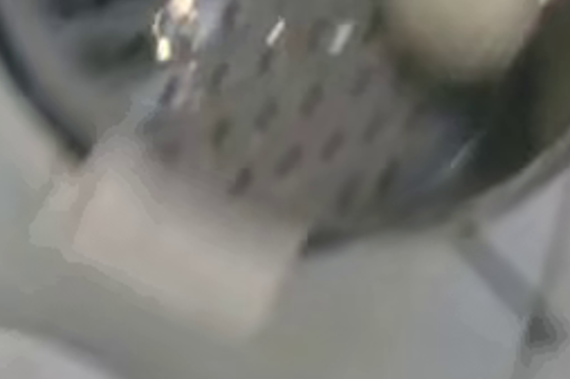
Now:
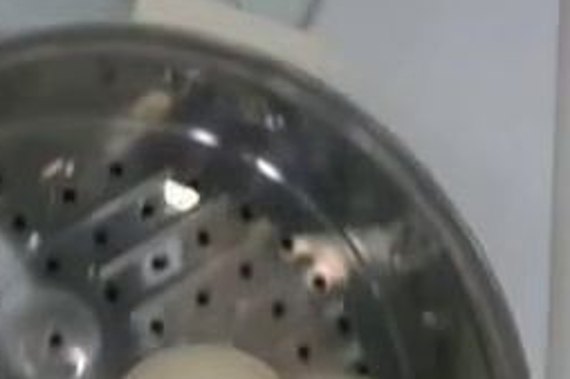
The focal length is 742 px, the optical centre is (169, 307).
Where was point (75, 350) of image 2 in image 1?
out of view
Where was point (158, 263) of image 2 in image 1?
out of view
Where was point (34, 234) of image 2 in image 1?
out of view
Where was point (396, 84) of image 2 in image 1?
out of view
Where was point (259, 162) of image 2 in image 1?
out of view
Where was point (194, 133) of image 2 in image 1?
out of view
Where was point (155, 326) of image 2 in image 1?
out of view
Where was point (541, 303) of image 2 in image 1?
out of view
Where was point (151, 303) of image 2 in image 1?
out of view
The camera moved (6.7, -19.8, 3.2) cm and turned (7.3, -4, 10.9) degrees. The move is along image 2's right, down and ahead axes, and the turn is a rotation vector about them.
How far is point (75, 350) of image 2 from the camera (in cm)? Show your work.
Match in image 1: out of view, so can't triangulate
Depth by eye ~ 31.7 cm
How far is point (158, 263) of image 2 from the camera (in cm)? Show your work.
Match in image 1: out of view, so can't triangulate
Depth by eye ~ 33.3 cm
